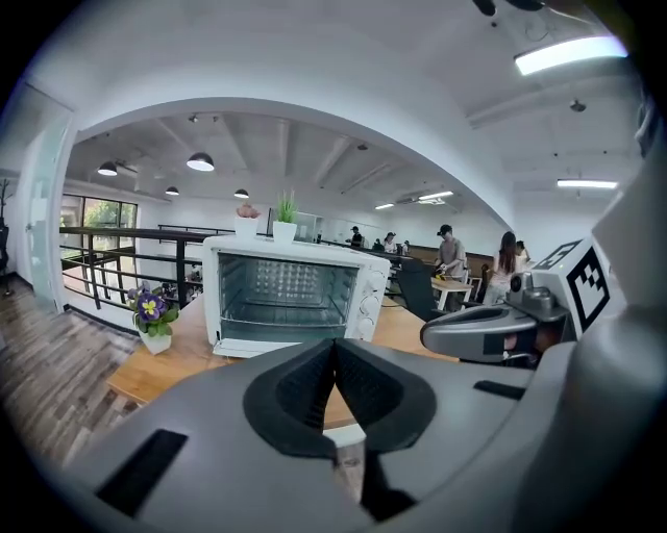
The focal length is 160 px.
<question>Pixel (428,182) closer than 30 feet to the lens?
(A) Yes
(B) No</question>
<answer>(A)</answer>
<question>Pixel (307,207) closer than 30 feet to the lens?
(A) No
(B) Yes</question>
<answer>(B)</answer>
<question>Pixel (256,254) closer than 2 feet to the lens?
(A) No
(B) Yes</question>
<answer>(B)</answer>
<question>Pixel (363,212) closer than 10 feet to the lens?
(A) Yes
(B) No</question>
<answer>(B)</answer>
<question>Pixel (329,141) closer than 8 feet to the lens?
(A) No
(B) Yes</question>
<answer>(A)</answer>
<question>Pixel (468,331) closer than 0.2 feet to the lens?
(A) Yes
(B) No</question>
<answer>(B)</answer>
<question>what depth is pixel (231,213) at
(A) 1.8 feet
(B) 7.7 feet
(C) 3.7 feet
(D) 15.9 feet</question>
<answer>(D)</answer>
